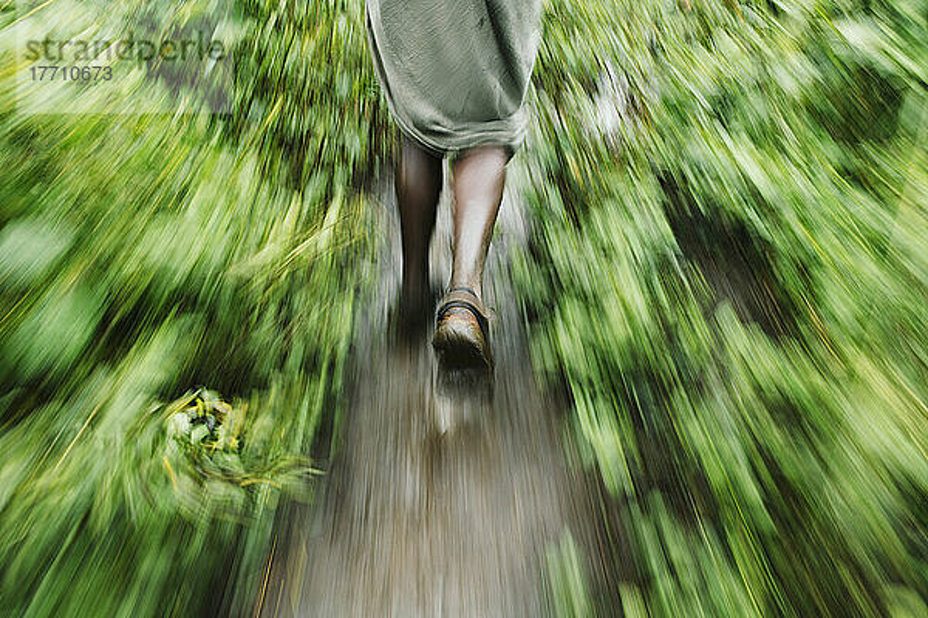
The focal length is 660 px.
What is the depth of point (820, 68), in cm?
160.4
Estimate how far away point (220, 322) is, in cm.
120.7
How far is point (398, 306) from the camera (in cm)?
150.2
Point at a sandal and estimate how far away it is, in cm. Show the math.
Location: (463, 331)
Opposite edges: (453, 288), (470, 366)
Size in the image = √((470 − 453)² + (366 − 288)²) = 80 px
Actual size ≈ 15.0 cm
Depth = focal length × actual size / size in the image = 660 × 15.0 / 80 = 123.8 cm
